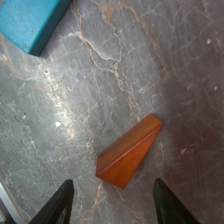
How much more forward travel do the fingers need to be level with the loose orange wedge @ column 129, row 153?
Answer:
approx. 0.5 inches
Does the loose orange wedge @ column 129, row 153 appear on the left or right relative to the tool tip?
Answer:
right
